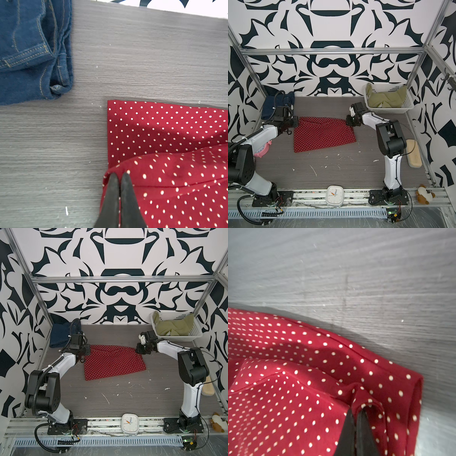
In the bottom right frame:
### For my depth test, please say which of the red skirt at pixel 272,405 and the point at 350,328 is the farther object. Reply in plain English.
It's the red skirt at pixel 272,405.

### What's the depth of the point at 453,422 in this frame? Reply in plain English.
About 86 millimetres from the camera.

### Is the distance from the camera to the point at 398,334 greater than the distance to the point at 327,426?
no

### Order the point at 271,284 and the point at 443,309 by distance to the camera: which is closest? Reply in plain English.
The point at 443,309, I think.

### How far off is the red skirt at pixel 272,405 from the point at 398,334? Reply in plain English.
roughly 175 millimetres

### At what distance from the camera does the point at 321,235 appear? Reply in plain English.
The depth is 151 millimetres.

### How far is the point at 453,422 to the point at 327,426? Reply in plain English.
Roughly 109 millimetres in a straight line.

